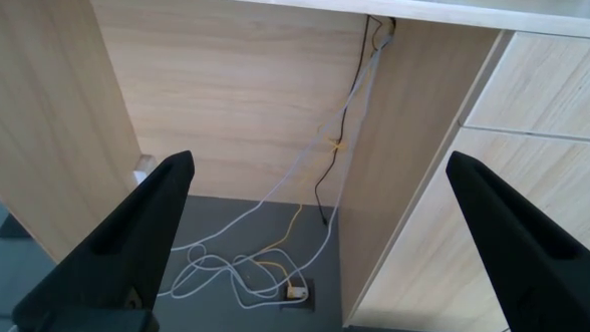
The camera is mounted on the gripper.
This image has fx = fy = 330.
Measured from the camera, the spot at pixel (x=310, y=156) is one hundred one centimetres away.
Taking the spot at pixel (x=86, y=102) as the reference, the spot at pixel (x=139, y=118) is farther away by twenty-one centimetres.
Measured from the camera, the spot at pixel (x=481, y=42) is thirty-eight centimetres away.
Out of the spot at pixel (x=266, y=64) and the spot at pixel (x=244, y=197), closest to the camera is the spot at pixel (x=266, y=64).
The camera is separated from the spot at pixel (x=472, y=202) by eleven centimetres.
